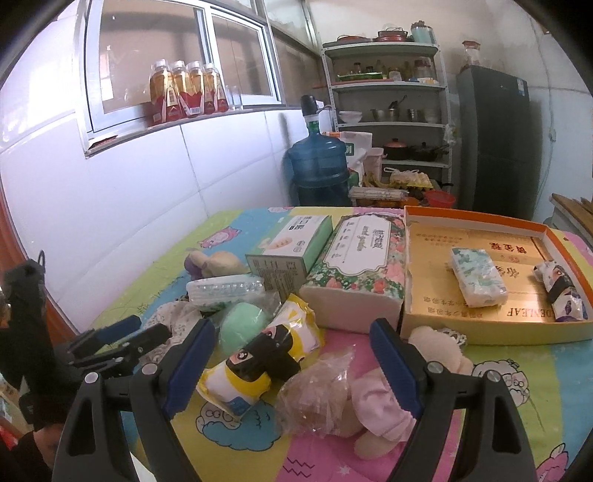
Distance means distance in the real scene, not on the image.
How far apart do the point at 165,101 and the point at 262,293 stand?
0.515 meters

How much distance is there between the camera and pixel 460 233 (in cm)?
28.5

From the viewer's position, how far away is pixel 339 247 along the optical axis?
21.5 centimetres

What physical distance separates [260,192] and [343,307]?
2.314 feet

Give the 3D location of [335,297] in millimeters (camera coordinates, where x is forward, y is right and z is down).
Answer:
(179, 33, 31)

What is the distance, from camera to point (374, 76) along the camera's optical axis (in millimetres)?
1298

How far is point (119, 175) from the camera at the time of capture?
12.95 inches

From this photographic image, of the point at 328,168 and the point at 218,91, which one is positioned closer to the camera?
the point at 218,91

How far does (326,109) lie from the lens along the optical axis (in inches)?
60.06

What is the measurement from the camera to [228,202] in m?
0.657

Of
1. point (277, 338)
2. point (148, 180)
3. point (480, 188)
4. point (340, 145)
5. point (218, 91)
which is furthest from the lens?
point (480, 188)

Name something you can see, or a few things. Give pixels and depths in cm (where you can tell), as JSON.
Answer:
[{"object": "tissue pack", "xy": [478, 282], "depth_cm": 16.9}, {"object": "floral tissue box", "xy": [356, 267], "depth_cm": 18.4}, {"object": "crinkled clear bag", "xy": [319, 393]}, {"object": "orange-rimmed cardboard tray", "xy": [482, 326], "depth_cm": 13.2}, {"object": "doll", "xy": [386, 400], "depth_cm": 11.5}, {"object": "scrunchie", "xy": [174, 315], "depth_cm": 21.6}]

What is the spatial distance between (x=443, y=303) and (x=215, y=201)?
59.4 centimetres

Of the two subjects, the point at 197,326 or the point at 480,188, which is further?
the point at 480,188

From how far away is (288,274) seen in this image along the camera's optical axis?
8.52 inches

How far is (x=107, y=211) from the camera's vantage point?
317mm

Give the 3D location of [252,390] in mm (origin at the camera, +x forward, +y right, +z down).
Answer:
(142, -30, 94)

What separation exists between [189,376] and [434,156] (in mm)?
2111
